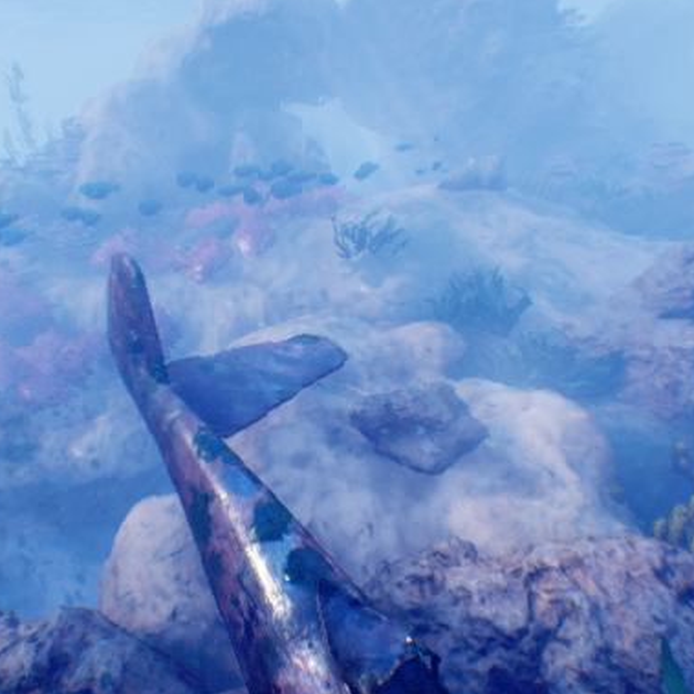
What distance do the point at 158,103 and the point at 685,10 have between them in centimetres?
2590

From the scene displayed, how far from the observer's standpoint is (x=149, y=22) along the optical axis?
163 ft

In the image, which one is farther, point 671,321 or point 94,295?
point 94,295

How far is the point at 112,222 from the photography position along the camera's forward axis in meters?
16.9

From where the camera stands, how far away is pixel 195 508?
17.6ft

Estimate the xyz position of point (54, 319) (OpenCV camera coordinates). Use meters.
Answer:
(-7.52, -0.70, 14.13)

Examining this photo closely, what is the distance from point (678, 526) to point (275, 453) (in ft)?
14.9

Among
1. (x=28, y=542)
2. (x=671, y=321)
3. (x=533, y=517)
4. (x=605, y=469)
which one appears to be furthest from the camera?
(x=28, y=542)

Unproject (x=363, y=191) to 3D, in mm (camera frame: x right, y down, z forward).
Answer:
(611, -7381, 28110)

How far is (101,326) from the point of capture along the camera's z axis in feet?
46.2

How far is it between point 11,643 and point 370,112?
2556 centimetres

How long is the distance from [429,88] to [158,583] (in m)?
21.5

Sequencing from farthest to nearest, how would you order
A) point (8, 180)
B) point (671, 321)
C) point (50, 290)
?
point (8, 180)
point (50, 290)
point (671, 321)

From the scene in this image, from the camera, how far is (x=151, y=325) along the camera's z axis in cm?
649

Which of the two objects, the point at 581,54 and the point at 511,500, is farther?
the point at 581,54

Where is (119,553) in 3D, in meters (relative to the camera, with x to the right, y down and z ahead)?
(-2.50, 2.26, 6.13)

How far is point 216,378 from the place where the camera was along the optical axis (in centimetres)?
710

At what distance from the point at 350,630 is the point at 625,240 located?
613 inches

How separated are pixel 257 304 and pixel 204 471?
887 centimetres

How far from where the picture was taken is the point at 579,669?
4753 mm

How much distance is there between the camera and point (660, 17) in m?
29.8

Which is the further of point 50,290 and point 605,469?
point 50,290

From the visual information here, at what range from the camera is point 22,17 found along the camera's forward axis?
39686 mm
